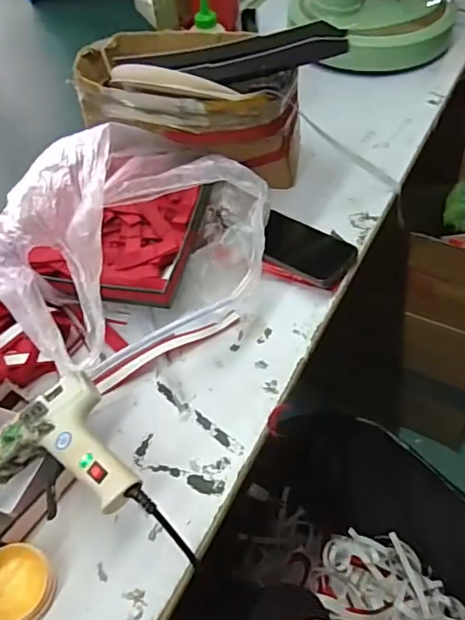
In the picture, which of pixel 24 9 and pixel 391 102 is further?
pixel 24 9

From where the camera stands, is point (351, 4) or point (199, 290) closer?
point (199, 290)

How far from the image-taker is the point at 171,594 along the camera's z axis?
0.398 metres

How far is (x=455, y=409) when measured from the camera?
112.8 centimetres

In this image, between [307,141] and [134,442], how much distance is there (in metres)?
0.456

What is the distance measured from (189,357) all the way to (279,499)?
524 millimetres

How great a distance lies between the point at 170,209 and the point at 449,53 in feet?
1.845

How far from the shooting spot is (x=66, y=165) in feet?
1.573

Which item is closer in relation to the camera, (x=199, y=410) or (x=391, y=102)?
(x=199, y=410)

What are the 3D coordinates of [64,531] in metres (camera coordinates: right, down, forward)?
(-0.139, 0.183, 0.434)

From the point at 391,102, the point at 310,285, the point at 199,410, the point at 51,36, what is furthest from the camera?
the point at 51,36

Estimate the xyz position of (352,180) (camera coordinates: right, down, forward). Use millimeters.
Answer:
(151, -163, 653)

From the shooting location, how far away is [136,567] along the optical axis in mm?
412

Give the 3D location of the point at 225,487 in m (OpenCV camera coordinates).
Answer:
(-0.006, 0.150, 0.442)

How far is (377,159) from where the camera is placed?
2.243 ft

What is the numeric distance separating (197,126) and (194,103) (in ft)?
0.104

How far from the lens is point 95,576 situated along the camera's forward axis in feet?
1.344

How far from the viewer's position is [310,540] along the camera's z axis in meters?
0.911

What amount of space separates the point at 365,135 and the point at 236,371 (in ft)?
1.322

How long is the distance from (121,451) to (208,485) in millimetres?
85

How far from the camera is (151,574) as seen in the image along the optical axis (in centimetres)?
40.7

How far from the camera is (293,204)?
0.644 m

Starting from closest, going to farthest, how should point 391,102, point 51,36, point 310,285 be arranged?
point 310,285, point 391,102, point 51,36
